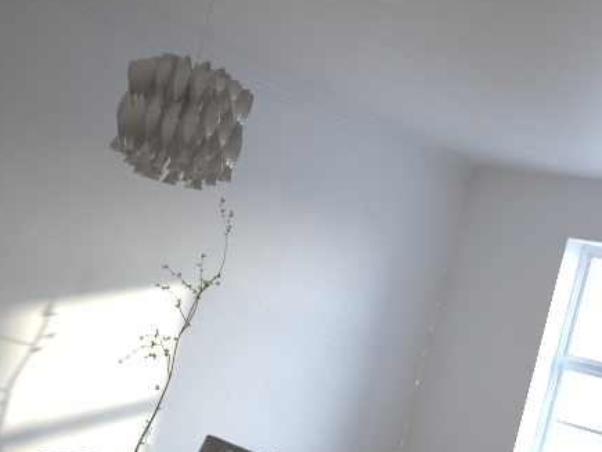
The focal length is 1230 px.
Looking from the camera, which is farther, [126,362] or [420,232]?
[420,232]

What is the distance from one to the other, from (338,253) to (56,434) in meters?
2.19

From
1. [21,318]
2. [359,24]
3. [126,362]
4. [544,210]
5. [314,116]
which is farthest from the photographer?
[544,210]

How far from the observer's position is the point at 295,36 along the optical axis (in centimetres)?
614

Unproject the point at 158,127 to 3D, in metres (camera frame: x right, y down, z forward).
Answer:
(-0.39, -0.27, 3.48)

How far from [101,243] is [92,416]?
93 centimetres

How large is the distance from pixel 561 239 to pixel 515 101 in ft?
6.28

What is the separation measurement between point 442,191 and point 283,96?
162 cm

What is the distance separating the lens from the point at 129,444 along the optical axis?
6832 millimetres

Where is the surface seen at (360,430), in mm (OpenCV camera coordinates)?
(394, 1365, 8110)

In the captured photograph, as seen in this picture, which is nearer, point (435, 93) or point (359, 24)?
point (359, 24)

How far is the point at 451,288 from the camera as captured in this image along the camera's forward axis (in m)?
8.43

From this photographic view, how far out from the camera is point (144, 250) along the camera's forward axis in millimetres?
6758

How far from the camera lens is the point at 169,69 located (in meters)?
3.39

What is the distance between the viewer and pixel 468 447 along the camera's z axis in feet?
26.3

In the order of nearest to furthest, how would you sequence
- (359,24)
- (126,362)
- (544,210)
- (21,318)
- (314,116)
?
(359,24) < (21,318) < (126,362) < (314,116) < (544,210)

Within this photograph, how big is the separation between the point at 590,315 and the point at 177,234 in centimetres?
280

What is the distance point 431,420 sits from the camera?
8277 mm

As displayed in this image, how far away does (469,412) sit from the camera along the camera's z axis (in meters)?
8.07

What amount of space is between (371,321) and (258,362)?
987 millimetres

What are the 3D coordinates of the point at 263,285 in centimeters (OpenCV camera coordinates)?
(-22, 36, 738)

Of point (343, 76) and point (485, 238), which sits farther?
point (485, 238)

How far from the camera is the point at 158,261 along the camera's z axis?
6.83 meters
